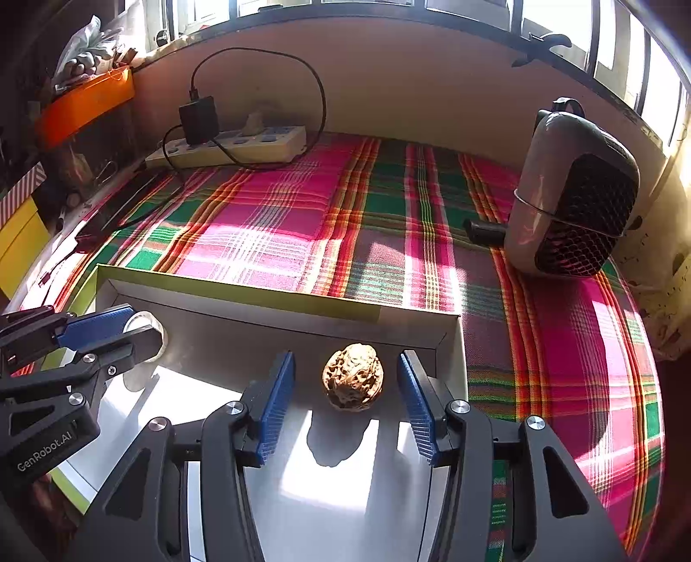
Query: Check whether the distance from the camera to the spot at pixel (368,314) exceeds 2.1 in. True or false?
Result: True
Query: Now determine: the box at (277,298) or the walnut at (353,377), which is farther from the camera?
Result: box
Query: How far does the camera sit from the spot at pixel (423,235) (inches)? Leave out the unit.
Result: 8.1
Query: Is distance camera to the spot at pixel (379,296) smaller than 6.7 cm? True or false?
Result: False
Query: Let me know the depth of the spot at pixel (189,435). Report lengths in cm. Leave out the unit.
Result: 6.5
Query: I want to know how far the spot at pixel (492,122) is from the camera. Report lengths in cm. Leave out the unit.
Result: 28.6
